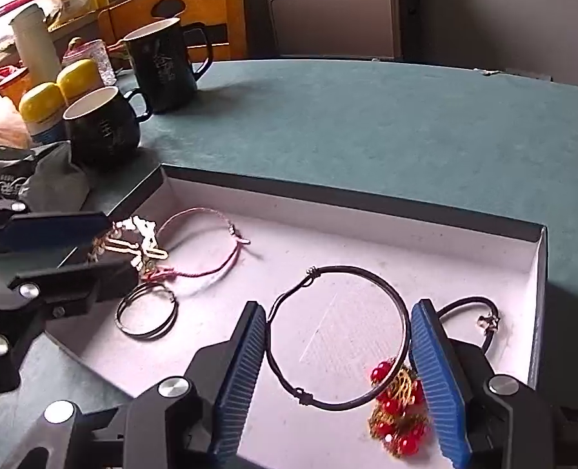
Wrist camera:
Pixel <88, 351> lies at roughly 24 centimeters from the camera.
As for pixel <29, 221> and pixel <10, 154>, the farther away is pixel <10, 154>.
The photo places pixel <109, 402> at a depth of 21 centimeters.
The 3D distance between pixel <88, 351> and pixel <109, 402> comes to 5 centimeters.
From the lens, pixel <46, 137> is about 41 centimeters away.
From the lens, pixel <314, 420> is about 19 centimeters away.
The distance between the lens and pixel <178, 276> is 28 centimeters.
